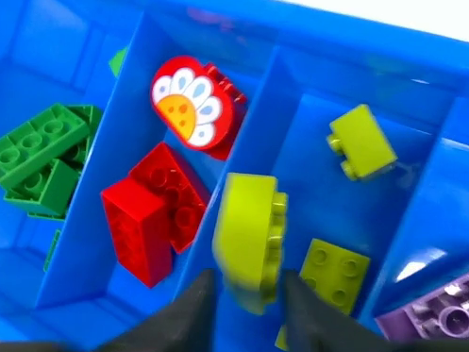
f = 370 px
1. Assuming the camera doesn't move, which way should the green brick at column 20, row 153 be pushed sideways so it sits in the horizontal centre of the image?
Right
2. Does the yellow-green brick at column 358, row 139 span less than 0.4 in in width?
No
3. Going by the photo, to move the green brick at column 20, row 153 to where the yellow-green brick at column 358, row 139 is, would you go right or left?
Right
